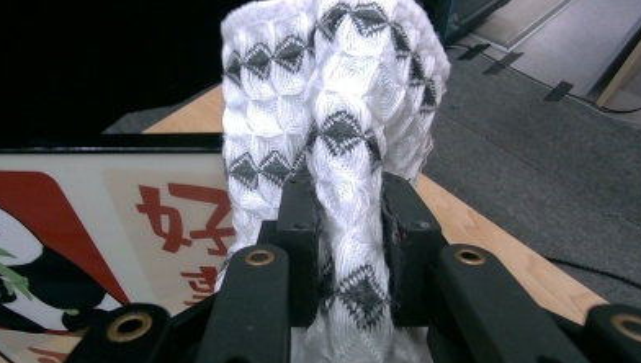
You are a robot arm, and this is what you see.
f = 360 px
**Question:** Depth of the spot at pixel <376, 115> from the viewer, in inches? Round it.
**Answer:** 3

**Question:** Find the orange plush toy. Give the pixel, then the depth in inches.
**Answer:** not in frame

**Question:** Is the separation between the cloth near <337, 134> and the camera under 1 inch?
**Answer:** no

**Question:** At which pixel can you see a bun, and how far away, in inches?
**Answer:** bun not found

